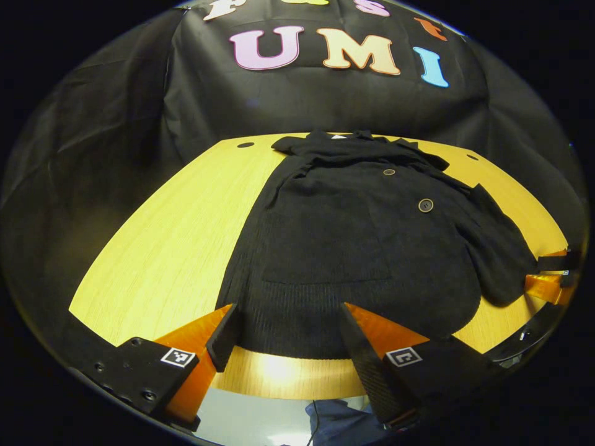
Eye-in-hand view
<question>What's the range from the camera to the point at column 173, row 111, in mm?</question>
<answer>The distance between the lens and the point at column 173, row 111 is 601 mm.</answer>
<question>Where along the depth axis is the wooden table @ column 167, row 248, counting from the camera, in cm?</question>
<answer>The estimated depth of the wooden table @ column 167, row 248 from the camera is 19.0 cm.</answer>
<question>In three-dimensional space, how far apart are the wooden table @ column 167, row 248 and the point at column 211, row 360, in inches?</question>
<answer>The real-world distance between the wooden table @ column 167, row 248 and the point at column 211, row 360 is approximately 6.7 in.</answer>
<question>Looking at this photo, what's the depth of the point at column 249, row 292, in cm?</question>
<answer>Seen from the camera, the point at column 249, row 292 lies at a depth of 14.7 cm.</answer>
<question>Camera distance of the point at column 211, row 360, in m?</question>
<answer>The point at column 211, row 360 is at a depth of 0.065 m.</answer>
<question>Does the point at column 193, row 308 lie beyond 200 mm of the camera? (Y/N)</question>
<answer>N</answer>
